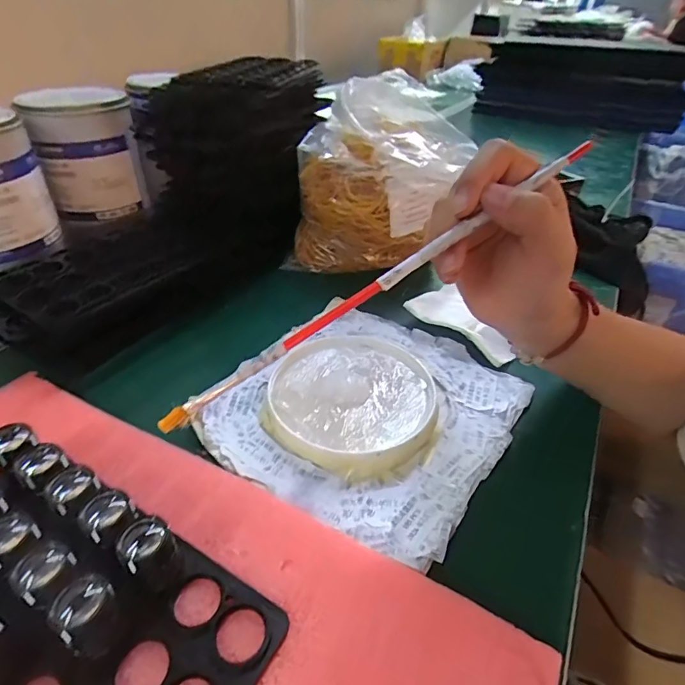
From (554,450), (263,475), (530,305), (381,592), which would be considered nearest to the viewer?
(381,592)

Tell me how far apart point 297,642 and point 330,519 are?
68mm

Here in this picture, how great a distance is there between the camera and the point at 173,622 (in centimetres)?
20.8

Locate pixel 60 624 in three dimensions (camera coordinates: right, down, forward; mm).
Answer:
(-113, 113, 179)

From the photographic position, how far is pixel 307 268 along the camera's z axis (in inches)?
19.31

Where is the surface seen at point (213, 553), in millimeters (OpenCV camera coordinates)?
(-68, 111, 235)

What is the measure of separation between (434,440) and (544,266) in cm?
13.9

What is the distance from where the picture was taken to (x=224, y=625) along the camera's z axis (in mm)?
207

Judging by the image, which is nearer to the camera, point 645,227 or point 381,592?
point 381,592

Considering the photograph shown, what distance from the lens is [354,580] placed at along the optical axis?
0.728ft

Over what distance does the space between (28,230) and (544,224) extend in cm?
42.6

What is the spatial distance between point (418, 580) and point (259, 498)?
0.320 feet

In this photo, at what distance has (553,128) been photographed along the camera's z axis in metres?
1.193

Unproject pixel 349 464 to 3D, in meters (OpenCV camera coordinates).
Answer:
(0.005, 0.076, 0.279)

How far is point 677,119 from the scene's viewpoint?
107.8 centimetres

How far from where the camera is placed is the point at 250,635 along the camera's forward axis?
0.669ft

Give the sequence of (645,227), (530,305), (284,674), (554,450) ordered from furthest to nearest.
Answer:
(645,227) > (554,450) > (530,305) > (284,674)

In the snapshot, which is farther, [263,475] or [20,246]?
[20,246]

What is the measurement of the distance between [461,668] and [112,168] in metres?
0.516

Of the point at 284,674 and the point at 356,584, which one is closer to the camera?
the point at 284,674

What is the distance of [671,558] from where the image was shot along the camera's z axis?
0.770m

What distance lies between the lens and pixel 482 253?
0.841 feet

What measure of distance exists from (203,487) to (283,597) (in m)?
0.081
